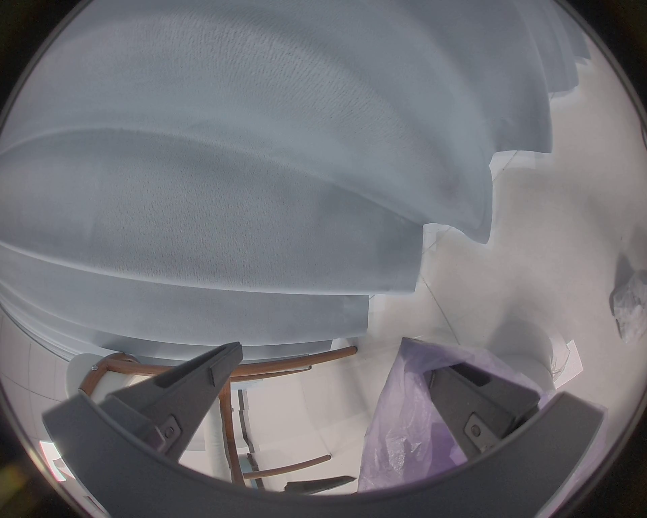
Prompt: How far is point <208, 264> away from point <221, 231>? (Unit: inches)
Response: 1.4 inches

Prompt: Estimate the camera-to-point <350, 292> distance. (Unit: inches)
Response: 9.9 inches

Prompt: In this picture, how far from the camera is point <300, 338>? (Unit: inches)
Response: 13.7 inches

